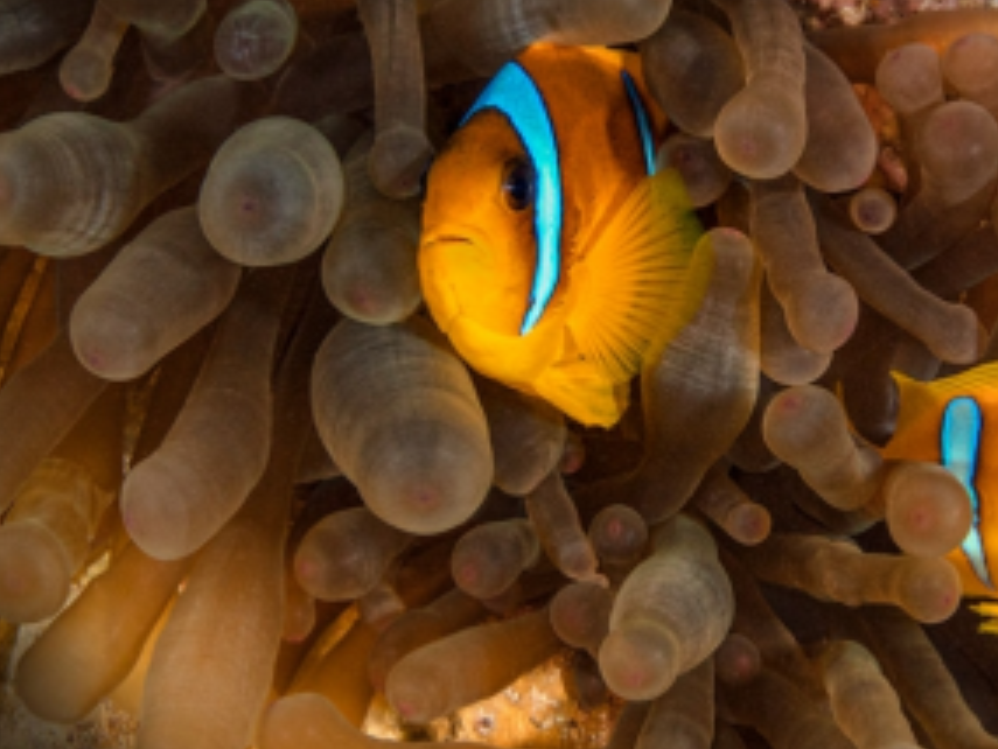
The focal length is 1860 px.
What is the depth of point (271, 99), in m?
0.285
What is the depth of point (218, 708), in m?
0.251
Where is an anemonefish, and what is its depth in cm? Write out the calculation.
Pixel: (558, 232)
Endpoints: (555, 47), (562, 411)
Apparent size = sqrt((562 - 555)^2 + (411 - 47)^2) = 364 px
Physical size: about 5.2 cm
Distance from the camera = focal length * physical size / apparent size = 1860 * 5.2 / 364 = 26.6 cm
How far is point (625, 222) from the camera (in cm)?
27.2
